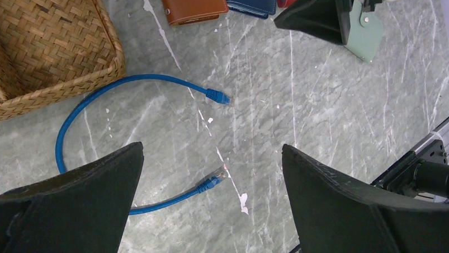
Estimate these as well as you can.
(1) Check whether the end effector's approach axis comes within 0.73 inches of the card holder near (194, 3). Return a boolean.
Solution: false
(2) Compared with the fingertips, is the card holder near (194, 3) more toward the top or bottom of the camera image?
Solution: The card holder near (194, 3) is nearer the top of the camera image than the fingertips.
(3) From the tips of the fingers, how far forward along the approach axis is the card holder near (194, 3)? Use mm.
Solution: Close to 216 millimetres.
